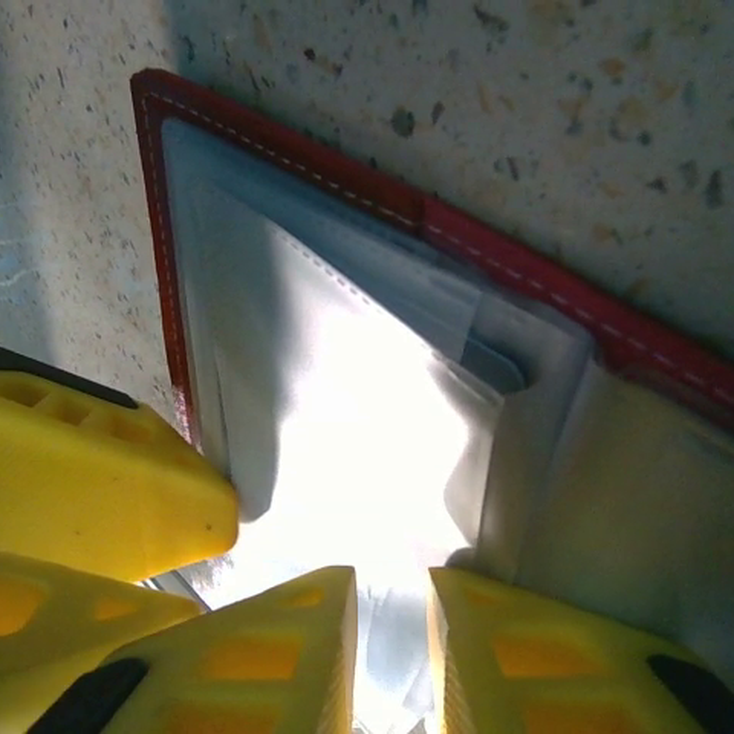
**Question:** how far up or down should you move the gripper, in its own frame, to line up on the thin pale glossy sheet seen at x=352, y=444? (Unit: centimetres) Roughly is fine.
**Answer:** 2 centimeters up

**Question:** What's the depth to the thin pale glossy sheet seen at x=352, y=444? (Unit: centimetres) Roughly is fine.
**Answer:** 9 centimeters

